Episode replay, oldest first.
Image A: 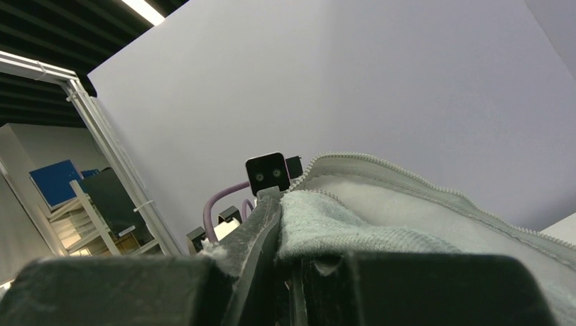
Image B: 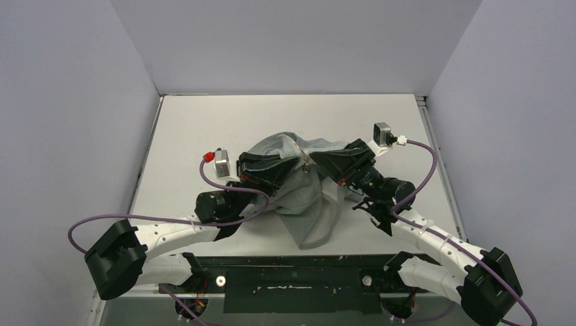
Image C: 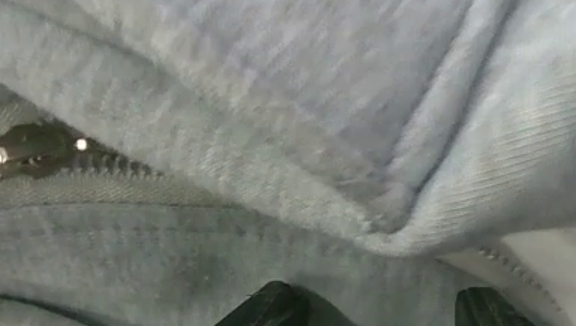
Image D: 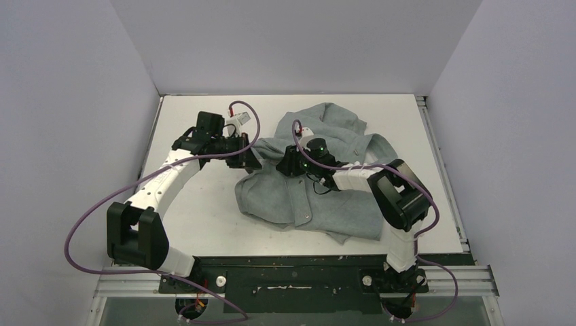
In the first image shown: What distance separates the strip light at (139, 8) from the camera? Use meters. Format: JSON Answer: {"result_m": 2.67}
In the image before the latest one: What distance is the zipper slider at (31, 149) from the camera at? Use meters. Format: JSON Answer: {"result_m": 0.13}
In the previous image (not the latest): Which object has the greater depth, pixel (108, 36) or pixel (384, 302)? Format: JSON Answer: {"result": "pixel (384, 302)"}
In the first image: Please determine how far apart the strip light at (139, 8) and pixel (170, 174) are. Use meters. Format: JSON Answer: {"result_m": 2.51}
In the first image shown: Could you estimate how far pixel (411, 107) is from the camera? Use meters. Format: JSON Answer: {"result_m": 0.73}
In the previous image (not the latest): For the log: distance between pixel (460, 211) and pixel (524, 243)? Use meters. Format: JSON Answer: {"result_m": 0.04}
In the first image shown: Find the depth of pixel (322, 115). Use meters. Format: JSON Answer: {"result_m": 0.75}
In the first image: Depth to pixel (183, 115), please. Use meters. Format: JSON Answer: {"result_m": 0.79}
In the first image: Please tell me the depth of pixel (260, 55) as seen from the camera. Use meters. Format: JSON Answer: {"result_m": 0.75}
